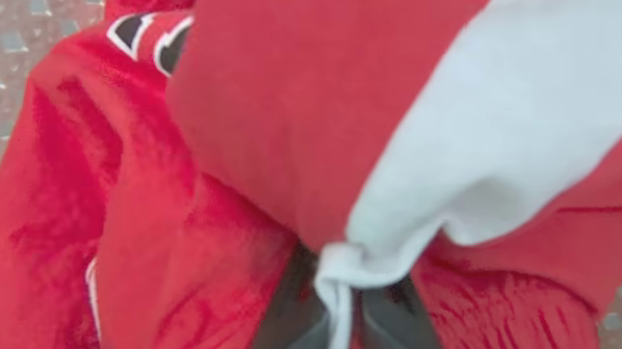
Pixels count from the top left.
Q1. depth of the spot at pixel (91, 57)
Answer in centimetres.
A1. Maybe 12.4 cm.

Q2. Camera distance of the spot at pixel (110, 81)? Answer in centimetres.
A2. Its depth is about 12.0 cm.

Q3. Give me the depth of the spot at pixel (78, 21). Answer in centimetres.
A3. It's about 15.0 cm away.

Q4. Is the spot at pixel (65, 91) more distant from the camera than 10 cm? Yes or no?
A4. Yes

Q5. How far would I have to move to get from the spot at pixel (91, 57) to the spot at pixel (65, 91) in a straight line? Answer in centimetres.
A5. It comes to 1.3 cm.

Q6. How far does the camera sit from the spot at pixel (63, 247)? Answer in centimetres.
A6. 13.8 cm or so.

